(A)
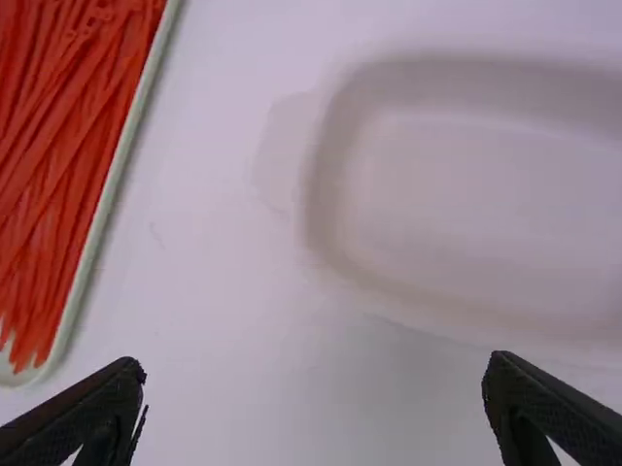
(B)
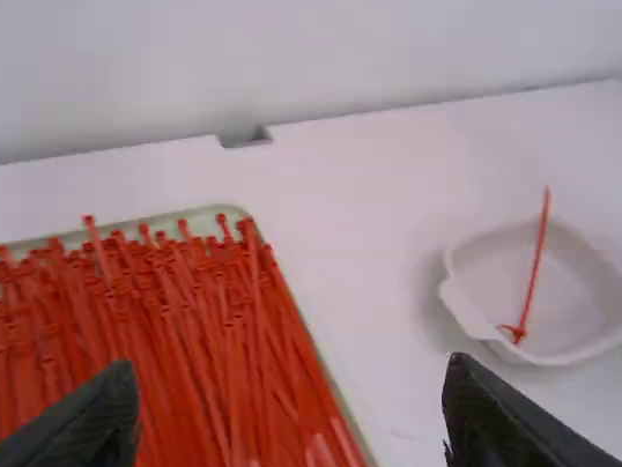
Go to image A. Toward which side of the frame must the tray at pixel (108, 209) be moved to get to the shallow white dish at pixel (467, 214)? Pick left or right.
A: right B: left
A: right
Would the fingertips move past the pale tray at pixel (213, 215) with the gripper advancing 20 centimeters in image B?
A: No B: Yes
A: No
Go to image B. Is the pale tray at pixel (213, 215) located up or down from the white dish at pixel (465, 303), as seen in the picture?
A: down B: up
B: up
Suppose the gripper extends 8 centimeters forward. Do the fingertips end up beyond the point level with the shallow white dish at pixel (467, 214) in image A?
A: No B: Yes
A: No
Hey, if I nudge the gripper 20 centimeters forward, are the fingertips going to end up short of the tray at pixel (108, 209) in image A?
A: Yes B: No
B: No
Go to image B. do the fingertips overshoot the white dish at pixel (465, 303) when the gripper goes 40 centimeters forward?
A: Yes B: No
A: Yes
